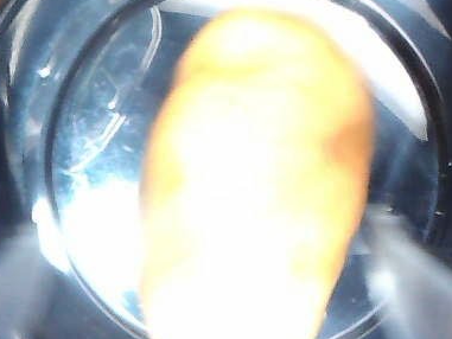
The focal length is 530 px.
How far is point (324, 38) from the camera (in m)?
0.147
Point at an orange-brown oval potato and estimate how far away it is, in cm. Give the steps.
Location: (261, 145)
Edge pixels: (143, 181), (362, 209)
Size in the image = √((362 − 143)² + (209 − 181)²) = 221 px
Physical size ≈ 5.3 cm
Depth = focal length × physical size / size in the image = 530 × 5.3 / 221 = 12.7 cm
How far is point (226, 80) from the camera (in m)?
0.130
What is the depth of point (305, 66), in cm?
13.5
